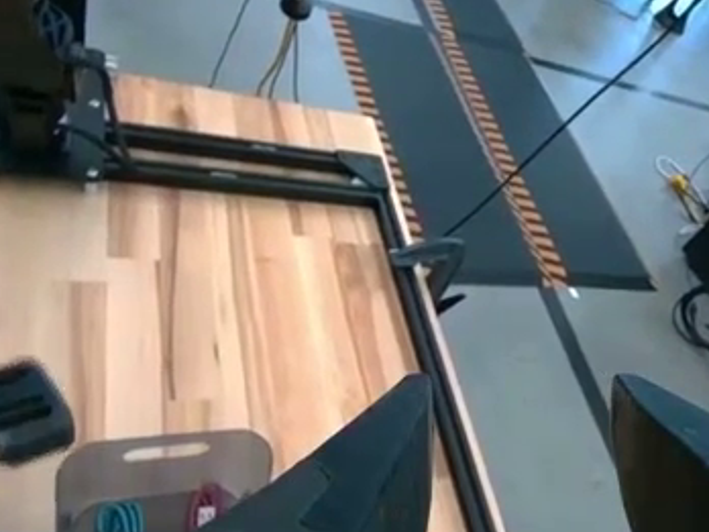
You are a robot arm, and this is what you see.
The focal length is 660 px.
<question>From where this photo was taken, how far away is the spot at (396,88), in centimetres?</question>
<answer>Somewhere near 276.4 cm.</answer>
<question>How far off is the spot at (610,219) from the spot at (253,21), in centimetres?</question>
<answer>Straight line: 164.3 cm.</answer>
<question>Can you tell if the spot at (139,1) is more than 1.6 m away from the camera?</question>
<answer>Yes</answer>
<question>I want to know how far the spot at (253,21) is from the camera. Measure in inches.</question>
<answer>Depth: 106.4 in.</answer>
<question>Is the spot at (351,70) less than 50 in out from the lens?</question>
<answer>No</answer>
